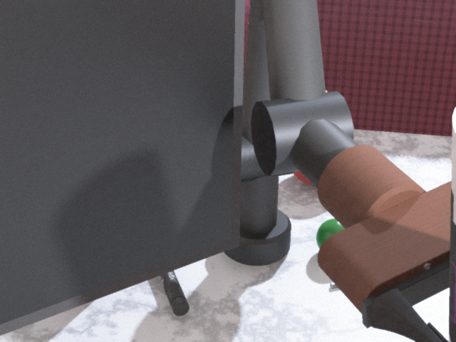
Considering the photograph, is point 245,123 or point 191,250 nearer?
point 191,250

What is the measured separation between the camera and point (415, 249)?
0.550 metres

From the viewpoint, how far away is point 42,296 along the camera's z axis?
683 millimetres

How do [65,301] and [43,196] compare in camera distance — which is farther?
[65,301]

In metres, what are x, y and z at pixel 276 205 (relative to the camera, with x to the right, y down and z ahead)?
(0.053, 0.037, 0.943)

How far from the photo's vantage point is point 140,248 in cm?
71.8

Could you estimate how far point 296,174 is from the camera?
1077mm

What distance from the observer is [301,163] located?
65.6 cm

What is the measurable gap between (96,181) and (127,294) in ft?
0.896

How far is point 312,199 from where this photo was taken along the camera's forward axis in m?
1.066

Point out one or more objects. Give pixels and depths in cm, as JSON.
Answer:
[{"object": "marker", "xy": [174, 293], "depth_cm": 88.3}]

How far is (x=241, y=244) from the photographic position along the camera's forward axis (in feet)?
3.071

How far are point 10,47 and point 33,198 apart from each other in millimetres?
119

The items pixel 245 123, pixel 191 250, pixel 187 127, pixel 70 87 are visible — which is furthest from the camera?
pixel 245 123

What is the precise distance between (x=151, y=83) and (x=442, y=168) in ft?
1.940

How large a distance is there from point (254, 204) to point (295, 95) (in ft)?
0.862

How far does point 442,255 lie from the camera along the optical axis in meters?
0.545

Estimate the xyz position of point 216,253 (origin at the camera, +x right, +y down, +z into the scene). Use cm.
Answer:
(-1.0, 7.2, 77.1)
